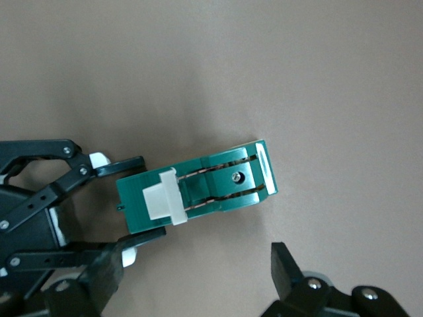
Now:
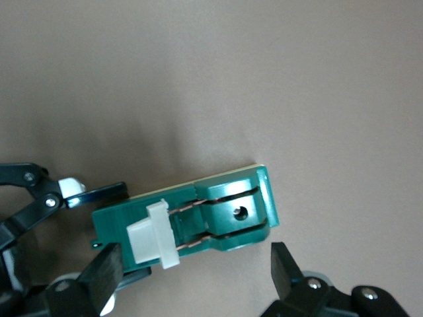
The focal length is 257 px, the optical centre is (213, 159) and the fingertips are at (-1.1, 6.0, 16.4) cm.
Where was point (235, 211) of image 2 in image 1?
[234, 176]
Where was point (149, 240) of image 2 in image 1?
[161, 200]
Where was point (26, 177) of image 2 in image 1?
[64, 151]
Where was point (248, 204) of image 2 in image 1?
[245, 170]
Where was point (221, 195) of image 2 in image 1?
[221, 163]
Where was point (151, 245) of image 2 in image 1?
[163, 205]
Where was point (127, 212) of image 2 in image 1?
[144, 179]
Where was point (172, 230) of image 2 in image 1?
[180, 192]
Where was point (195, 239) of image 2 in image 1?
[201, 202]
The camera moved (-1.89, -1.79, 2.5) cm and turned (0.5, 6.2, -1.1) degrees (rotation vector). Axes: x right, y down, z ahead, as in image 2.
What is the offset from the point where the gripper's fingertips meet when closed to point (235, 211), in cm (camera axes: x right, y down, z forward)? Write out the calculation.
Same point in image 1: (234, 176)
Lens distortion: small
Without the rotation = (234, 176) rotated by (-0.5, -6.2, 1.1) degrees = (206, 178)
Parallax in y = 178 - 211 = -33 px
Pixels from centre = 178 - 159 = 19 px
Depth = (focal length * move down - pixels from centre * move ahead) / parallax = (257 * (-1.79) - 19 * 2.5) / (-33) = (-460.03 - 47.5) / (-33) = -507.53 / (-33) = 15.4 cm
Right of the camera = (x - centre x) * depth / focal length = (235 - 213) * 15.4 / 257 = 1.3 cm
Down from the camera = (y - centre y) * depth / focal length = (211 - 159) * 15.4 / 257 = 3.1 cm
Offset = (right, down, depth) - fingertips = (1.3, 3.1, 15.4) - (-1.1, 6.0, 16.4) = (2.4, -2.9, -1.0) cm
Between the fingers? no
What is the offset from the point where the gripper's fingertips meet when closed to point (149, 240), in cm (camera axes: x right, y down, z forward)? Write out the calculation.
Same point in image 1: (161, 200)
Lens distortion: small
Without the rotation = (161, 200) rotated by (-0.5, -6.2, 1.1) degrees = (130, 202)
Parallax in y = 202 - 240 = -38 px
Pixels from centre = 202 - 159 = 43 px
Depth = (focal length * move down - pixels from centre * move ahead) / parallax = (257 * (-1.79) - 43 * 2.5) / (-38) = (-460.03 - 107.5) / (-38) = -567.53 / (-38) = 14.9 cm
Right of the camera = (x - centre x) * depth / focal length = (149 - 213) * 14.9 / 257 = -3.7 cm
Down from the camera = (y - centre y) * depth / focal length = (240 - 159) * 14.9 / 257 = 4.7 cm
Offset = (right, down, depth) - fingertips = (-3.7, 4.7, 14.9) - (-1.1, 6.0, 16.4) = (-2.6, -1.3, -1.5) cm
Between the fingers? maybe
